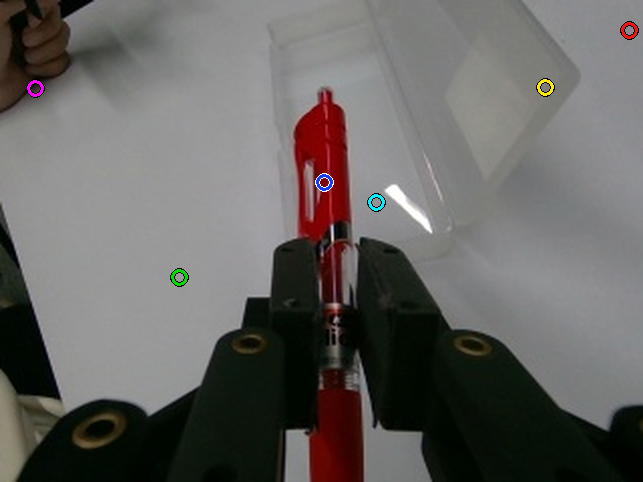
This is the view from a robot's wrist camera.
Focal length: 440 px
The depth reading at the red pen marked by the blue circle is 10 cm.
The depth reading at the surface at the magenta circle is 38 cm.
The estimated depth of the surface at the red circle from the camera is 26 cm.
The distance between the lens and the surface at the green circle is 22 cm.
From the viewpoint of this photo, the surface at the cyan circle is 23 cm away.
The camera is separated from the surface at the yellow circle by 14 cm.
